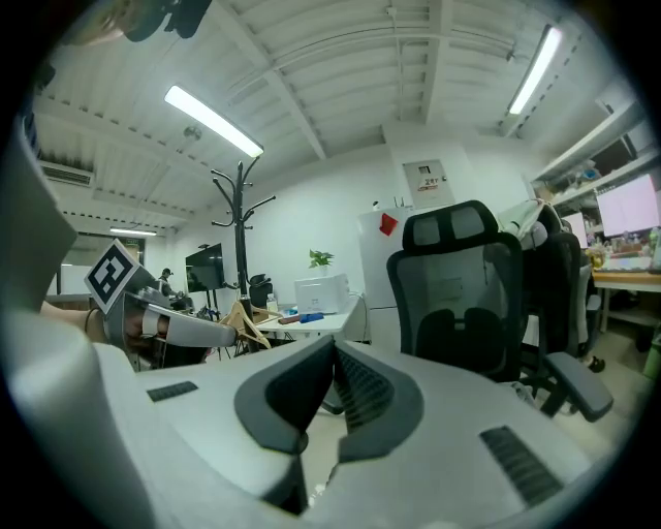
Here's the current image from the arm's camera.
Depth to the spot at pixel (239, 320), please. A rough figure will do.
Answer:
0.67 meters.
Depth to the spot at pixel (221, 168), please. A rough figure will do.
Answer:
1.97 meters.
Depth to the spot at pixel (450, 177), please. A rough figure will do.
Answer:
1.35 meters.
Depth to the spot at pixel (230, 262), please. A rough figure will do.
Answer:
2.48 meters.
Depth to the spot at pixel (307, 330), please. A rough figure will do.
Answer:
0.79 meters.
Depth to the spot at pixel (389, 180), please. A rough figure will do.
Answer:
1.74 meters.
